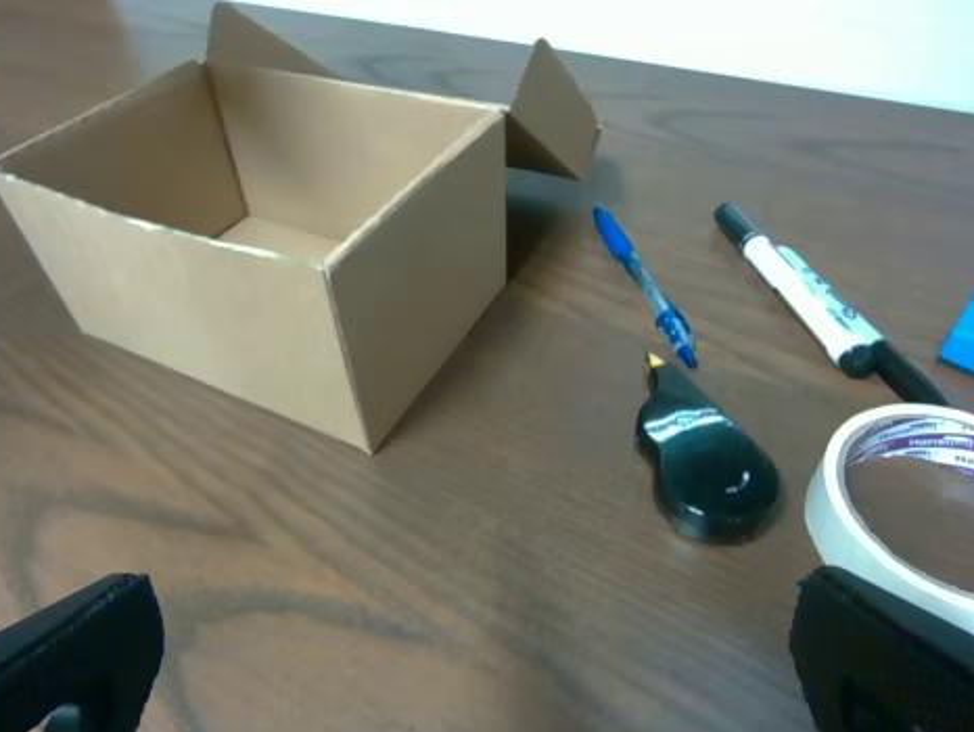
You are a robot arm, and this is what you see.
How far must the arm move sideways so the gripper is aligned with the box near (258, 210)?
Left: 13.8 centimeters.
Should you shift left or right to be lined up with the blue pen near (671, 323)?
Right.
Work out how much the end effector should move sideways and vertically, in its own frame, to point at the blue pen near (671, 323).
Right: 9.8 centimeters; down: 4.4 centimeters.
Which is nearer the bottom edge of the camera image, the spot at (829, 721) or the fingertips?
The spot at (829, 721).
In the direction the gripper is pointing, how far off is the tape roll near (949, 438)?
About 16.1 centimeters.
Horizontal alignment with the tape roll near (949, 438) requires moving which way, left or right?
Right.
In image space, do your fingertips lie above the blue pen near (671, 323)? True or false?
False.
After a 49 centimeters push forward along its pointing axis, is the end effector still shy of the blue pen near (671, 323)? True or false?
False.
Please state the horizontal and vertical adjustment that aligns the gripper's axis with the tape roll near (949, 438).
Right: 18.9 centimeters; down: 6.2 centimeters.
